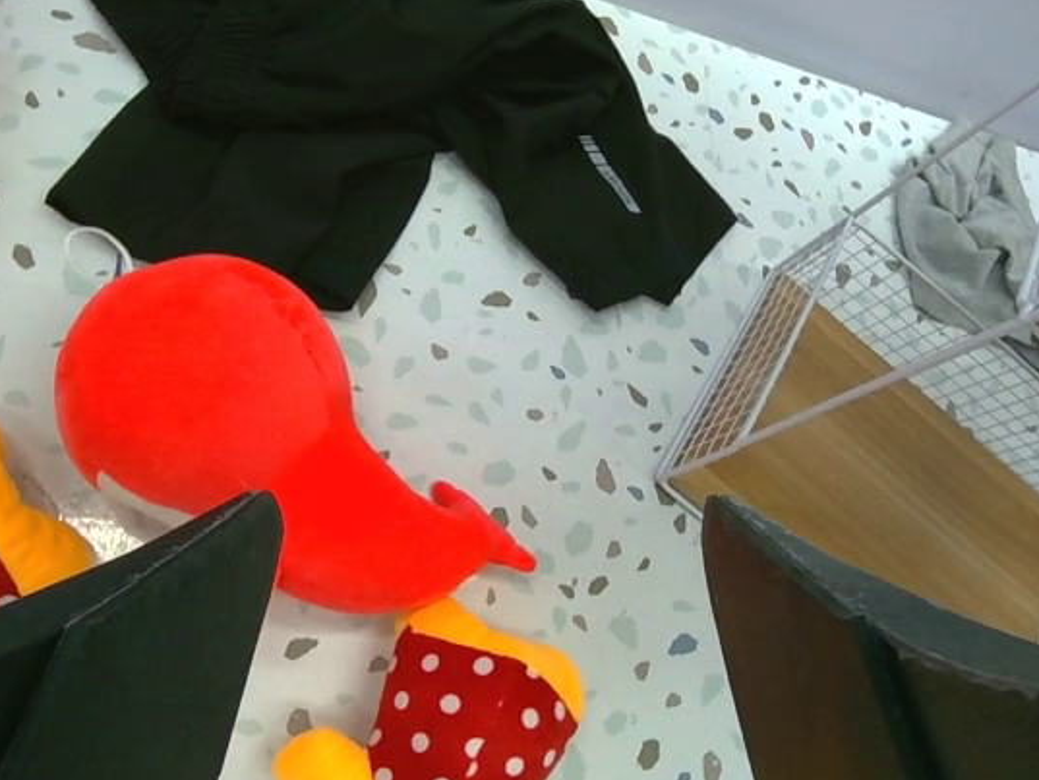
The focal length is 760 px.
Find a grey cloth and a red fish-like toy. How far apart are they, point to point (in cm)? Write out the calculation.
Grey cloth: at (968, 227), depth ≈ 59.5 cm
Red fish-like toy: at (202, 386), depth ≈ 28.3 cm
Offset in the image plane ≈ 48.9 cm
Depth offset = 59.5 - 28.3 = 31.2 cm
Total distance = √(offset in the image plane² + depth offset²) = √(48.9² + 31.2²) = 58.0 cm
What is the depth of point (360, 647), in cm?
36.4
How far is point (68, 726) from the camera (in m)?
0.079
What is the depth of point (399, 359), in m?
0.420
